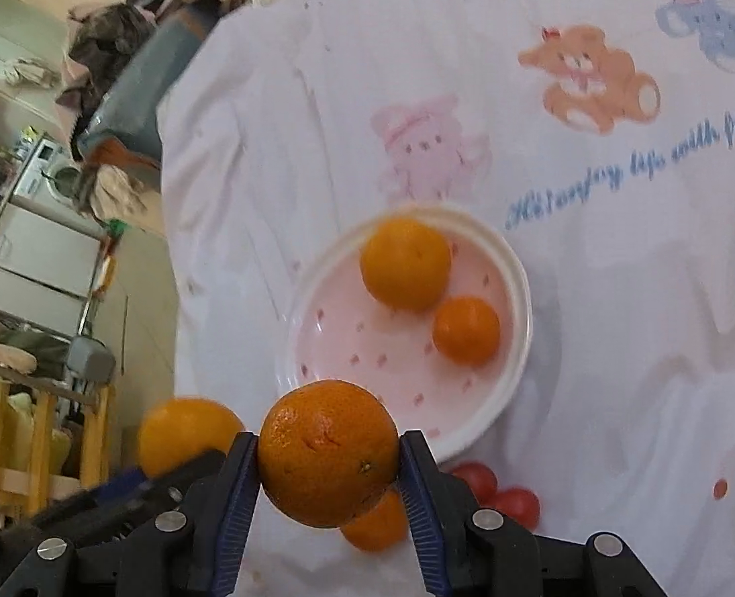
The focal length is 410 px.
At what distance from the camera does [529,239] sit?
26.4cm

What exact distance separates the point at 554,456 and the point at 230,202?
42.3cm

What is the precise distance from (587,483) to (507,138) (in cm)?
25.4

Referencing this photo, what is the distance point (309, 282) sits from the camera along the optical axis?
342 millimetres

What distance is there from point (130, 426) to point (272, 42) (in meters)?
1.464

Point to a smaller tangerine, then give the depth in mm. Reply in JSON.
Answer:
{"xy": [327, 463], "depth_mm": 100}

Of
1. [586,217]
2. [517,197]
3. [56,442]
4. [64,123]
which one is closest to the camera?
[586,217]

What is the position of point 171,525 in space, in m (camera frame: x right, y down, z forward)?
(-0.040, 0.047, 0.069)

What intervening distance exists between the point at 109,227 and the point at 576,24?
110.46 inches

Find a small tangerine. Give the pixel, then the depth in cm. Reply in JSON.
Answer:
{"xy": [467, 332], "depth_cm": 24.1}

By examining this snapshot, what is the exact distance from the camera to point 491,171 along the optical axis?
301mm

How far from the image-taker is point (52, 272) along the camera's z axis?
1991 millimetres

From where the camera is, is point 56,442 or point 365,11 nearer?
point 365,11

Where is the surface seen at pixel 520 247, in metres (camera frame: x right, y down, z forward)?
(0.104, -0.036, 0.267)

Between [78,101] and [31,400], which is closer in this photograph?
[78,101]

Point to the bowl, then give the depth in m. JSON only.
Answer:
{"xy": [339, 348], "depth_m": 0.324}

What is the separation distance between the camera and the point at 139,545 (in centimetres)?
6.1

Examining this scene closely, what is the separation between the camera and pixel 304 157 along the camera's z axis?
1.417ft

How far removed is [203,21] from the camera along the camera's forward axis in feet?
2.384

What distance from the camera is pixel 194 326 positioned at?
1.304 ft
